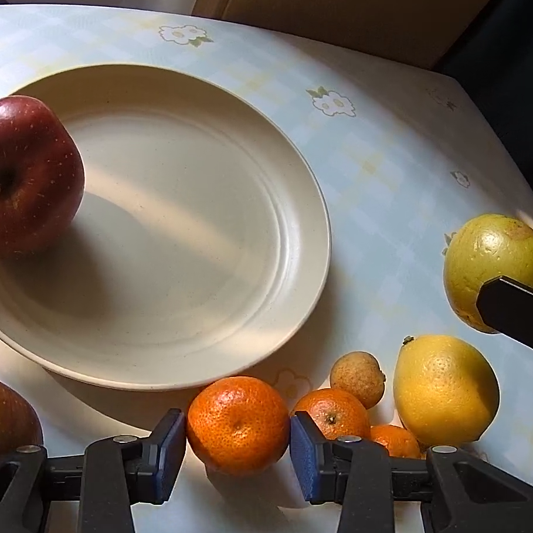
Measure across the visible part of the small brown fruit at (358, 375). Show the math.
Physical span ≈ 2.8 cm
Opposite edges: (335, 361), (384, 391)
Apparent span = √((384 - 335)² + (391 - 361)²) = 57 px
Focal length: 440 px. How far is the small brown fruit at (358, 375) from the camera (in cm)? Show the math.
Distance from the camera = focal length · physical span / apparent span = 440 · 2.8 / 57 = 21.6 cm
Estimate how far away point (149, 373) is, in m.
0.172
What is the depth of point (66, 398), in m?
0.171
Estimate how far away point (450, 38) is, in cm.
42.6
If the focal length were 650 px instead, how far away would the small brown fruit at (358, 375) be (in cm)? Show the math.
Distance from the camera = focal length · physical span / apparent span = 650 · 2.8 / 57 = 31.9 cm
